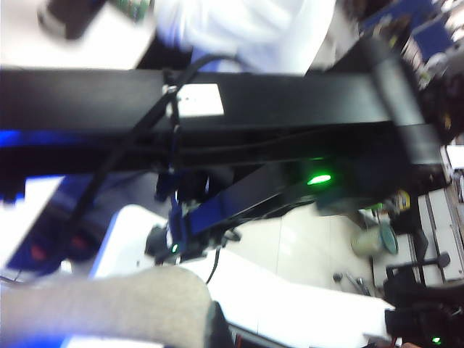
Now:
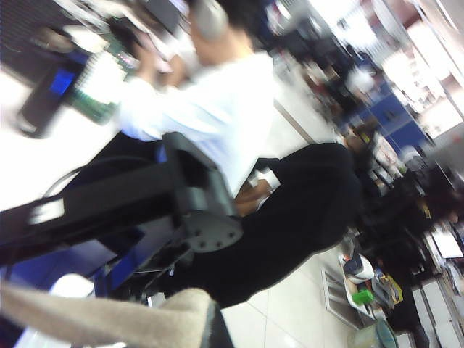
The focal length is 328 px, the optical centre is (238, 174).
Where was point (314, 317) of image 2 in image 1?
[323, 220]
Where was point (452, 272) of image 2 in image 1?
[460, 181]
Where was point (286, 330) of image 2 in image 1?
[298, 231]
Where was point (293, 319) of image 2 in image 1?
[306, 221]
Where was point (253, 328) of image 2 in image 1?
[271, 229]
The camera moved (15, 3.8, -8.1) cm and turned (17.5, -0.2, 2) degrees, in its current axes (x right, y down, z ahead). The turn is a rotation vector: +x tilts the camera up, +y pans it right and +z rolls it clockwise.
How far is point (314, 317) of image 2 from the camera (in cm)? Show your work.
In image 1: (323, 220)
Lens distortion: small
With the camera's turn undone = (323, 220) rotated by (-17.5, 0.2, -2) degrees = (336, 327)
Disparity in x = 336 - 314 = 22 px
Pixels from centre = 336 - 238 = 98 px
Depth = (focal length × move right - pixels from centre × move ahead) / disparity = (328 × 15 - 98 × (-8.1)) / 22 = (4920 - (-793.8)) / 22 = 5713.8 / 22 = 259.7 cm
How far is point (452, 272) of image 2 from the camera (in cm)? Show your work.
In image 1: (460, 181)
Lens distortion: small
With the camera's turn undone = (460, 181) rotated by (-17.5, 0.2, -2) degrees = (475, 277)
Disparity in x = 475 - 452 = 23 px
Pixels from centre = 475 - 238 = 237 px
Depth = (focal length × move right - pixels from centre × move ahead) / disparity = (328 × 15 - 237 × (-8.1)) / 23 = (4920 - (-1919.7)) / 23 = 6839.7 / 23 = 297.4 cm
